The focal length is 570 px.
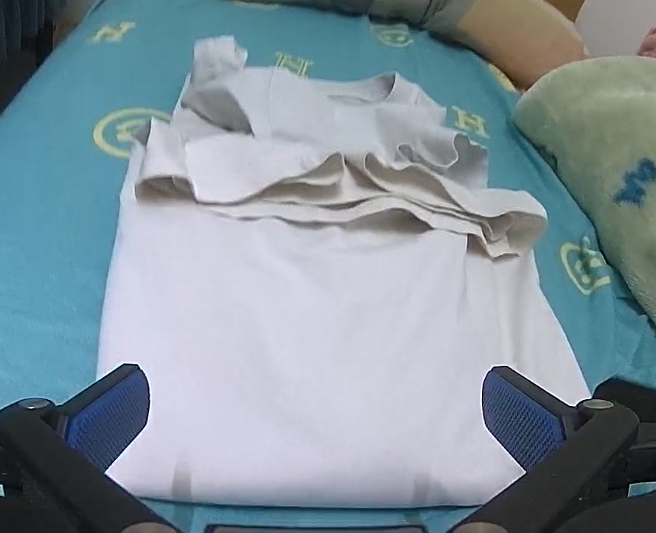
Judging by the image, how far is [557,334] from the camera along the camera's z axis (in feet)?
1.160

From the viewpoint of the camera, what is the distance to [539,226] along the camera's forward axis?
0.384m

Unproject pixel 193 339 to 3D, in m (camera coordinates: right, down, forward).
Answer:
(-0.067, 0.037, 0.275)

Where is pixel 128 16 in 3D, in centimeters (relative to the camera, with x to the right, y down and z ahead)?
(-23.0, -28.6, 58.0)

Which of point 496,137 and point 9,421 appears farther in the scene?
point 496,137

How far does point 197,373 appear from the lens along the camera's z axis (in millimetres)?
262

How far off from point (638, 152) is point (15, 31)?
0.977m

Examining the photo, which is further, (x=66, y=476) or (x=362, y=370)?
(x=362, y=370)

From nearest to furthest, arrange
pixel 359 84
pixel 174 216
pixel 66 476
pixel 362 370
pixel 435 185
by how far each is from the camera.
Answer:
pixel 66 476 → pixel 362 370 → pixel 174 216 → pixel 435 185 → pixel 359 84

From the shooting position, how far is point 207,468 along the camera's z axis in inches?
9.38

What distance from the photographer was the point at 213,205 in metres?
0.331

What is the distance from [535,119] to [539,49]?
0.814 feet

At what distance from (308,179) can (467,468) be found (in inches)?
7.43

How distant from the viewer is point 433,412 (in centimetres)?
27.9

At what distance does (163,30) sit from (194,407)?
1.541 ft

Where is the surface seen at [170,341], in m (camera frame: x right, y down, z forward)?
(-0.077, 0.037, 0.271)

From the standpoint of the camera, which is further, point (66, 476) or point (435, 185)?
point (435, 185)

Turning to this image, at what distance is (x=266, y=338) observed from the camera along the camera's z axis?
28.8cm

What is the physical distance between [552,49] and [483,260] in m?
0.519

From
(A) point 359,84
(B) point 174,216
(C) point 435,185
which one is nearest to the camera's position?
(B) point 174,216

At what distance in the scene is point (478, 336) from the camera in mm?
327

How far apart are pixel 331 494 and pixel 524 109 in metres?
0.470

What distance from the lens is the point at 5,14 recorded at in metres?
0.780
